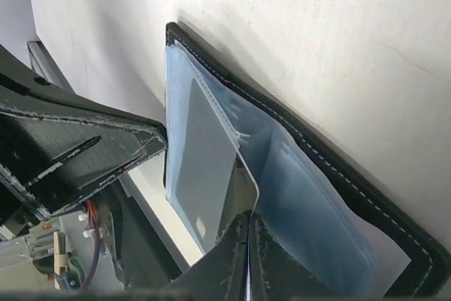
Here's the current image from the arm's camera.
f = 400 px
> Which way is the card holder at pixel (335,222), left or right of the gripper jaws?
right
